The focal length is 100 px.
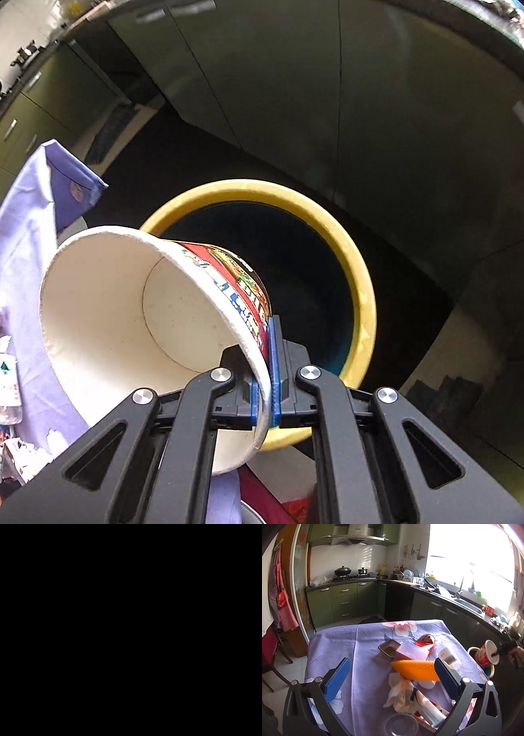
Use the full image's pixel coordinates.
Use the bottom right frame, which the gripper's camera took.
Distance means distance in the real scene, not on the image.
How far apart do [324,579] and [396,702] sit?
196.0cm

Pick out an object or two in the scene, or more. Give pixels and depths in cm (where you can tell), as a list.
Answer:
- purple floral cloth [363, 648]: 34.0 cm
- cup [487, 656]
- red wrapper [426, 641]: 32.6 cm
- red chair [270, 648]
- bin [490, 670]
- small brown tray [389, 649]: 34.9 cm

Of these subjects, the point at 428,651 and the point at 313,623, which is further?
the point at 313,623

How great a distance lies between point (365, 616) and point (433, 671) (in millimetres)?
1847

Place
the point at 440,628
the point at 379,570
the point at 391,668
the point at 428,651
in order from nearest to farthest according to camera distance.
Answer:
the point at 428,651, the point at 391,668, the point at 440,628, the point at 379,570

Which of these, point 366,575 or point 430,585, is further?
point 366,575

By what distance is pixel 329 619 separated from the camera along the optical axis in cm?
147.7

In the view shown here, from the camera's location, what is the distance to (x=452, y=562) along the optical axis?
3.478 feet

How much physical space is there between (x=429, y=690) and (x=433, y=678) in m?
0.08

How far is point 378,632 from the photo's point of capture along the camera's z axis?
0.41 m

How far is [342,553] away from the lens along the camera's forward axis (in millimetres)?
1344

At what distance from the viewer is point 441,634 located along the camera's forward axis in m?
0.46

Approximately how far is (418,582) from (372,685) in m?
1.53

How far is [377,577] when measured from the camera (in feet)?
5.62

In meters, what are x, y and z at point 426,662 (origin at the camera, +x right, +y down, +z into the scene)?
(0.064, 0.059, 0.177)

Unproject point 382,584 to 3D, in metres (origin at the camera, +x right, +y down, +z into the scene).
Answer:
(-0.158, -0.774, 1.559)

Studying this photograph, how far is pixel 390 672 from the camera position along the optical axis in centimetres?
27.3

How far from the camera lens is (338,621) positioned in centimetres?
159.3
